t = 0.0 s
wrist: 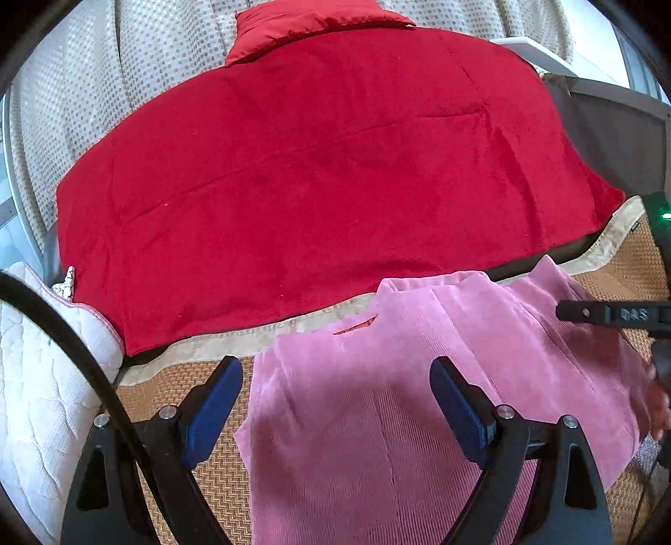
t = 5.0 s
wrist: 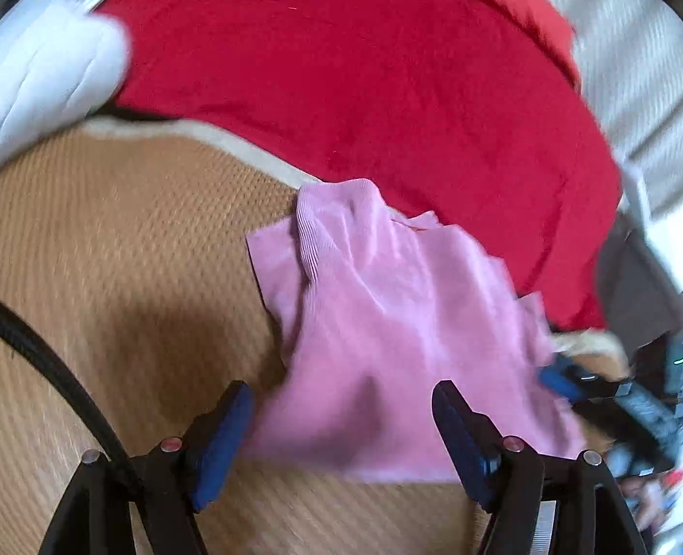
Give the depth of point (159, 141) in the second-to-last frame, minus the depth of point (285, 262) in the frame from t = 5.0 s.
99 millimetres.
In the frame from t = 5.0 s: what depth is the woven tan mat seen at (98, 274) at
155 millimetres.
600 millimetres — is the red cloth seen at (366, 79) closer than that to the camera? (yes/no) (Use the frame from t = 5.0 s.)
Yes.
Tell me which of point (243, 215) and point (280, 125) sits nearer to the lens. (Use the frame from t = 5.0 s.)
Point (243, 215).
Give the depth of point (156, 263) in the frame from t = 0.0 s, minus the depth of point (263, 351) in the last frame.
166 millimetres.
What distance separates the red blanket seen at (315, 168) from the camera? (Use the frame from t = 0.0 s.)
354 millimetres.
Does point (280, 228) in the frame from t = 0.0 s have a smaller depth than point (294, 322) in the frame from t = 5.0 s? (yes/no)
No.
